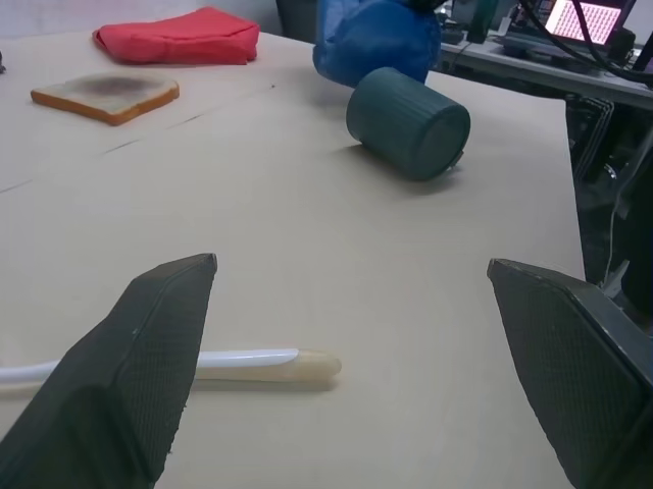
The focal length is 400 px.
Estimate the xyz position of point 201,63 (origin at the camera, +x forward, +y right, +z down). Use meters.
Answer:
(0.591, -0.183, -0.269)

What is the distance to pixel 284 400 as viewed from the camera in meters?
0.17

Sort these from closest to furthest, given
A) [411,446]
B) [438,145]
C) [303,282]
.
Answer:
1. [411,446]
2. [303,282]
3. [438,145]

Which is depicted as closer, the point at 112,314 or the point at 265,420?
the point at 112,314

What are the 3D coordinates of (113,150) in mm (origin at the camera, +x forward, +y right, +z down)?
(339, -179, -81)

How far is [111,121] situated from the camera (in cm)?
37.7

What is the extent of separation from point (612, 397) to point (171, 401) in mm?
73

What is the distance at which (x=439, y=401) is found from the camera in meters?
0.18

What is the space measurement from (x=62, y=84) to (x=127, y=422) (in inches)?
19.33

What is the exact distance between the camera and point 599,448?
6.3 centimetres

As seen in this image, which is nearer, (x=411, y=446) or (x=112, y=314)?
(x=112, y=314)

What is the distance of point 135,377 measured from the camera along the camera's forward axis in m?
0.06

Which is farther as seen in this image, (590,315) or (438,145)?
(438,145)

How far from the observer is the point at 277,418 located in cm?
16.1

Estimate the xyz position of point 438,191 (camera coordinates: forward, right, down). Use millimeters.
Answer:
(342, 95, -46)

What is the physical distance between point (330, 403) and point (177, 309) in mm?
112

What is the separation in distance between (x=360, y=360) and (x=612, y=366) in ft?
0.45

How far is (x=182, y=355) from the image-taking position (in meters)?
0.08

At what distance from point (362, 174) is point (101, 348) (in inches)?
12.06

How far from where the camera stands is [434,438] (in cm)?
16.1

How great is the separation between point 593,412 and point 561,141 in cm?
51.7

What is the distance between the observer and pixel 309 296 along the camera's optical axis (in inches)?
8.67

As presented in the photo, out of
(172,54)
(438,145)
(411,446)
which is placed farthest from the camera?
(172,54)
